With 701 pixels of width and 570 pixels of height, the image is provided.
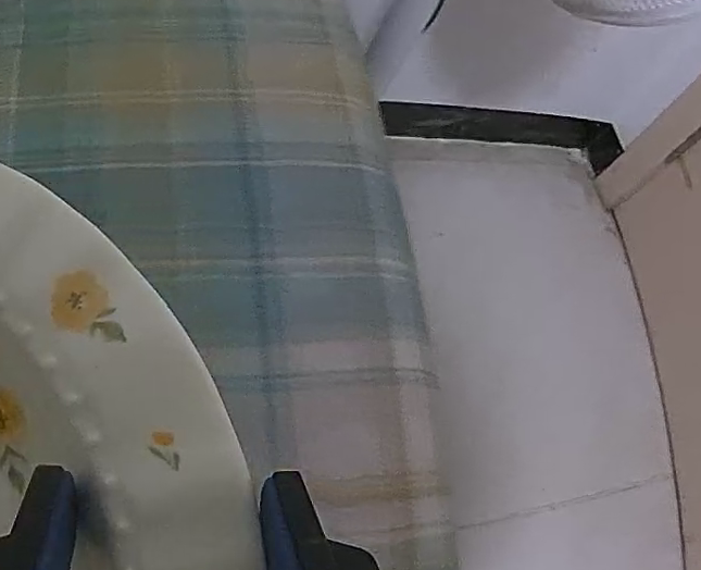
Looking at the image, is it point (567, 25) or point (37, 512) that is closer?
point (37, 512)

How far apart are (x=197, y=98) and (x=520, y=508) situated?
3.004 feet

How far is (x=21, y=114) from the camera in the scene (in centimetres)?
17.3

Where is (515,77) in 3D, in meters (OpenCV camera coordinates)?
(0.280, -0.328, 1.030)

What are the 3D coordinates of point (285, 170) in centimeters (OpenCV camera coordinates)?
(-1.8, -3.3, 19.1)

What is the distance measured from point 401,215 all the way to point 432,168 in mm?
952

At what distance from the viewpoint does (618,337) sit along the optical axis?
1125 mm

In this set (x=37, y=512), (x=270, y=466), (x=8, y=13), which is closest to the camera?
(x=37, y=512)

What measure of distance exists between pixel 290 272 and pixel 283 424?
4.1 cm

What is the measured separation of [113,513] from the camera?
106 mm

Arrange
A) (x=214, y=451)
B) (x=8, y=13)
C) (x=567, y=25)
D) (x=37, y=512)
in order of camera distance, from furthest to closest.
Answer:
(x=567, y=25)
(x=8, y=13)
(x=214, y=451)
(x=37, y=512)

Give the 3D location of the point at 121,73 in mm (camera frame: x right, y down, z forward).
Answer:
(-67, -65, 188)

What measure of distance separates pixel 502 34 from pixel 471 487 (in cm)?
65.0

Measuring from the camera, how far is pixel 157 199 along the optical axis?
17.6 cm

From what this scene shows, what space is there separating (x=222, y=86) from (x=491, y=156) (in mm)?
1041

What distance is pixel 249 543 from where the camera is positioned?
0.361 ft

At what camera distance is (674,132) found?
3.413 ft

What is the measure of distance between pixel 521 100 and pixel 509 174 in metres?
0.140

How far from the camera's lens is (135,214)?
172mm

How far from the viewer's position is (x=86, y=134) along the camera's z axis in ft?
0.581

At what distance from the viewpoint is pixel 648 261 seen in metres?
1.140

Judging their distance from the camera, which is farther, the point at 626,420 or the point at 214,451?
the point at 626,420

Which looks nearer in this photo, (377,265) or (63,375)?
(63,375)
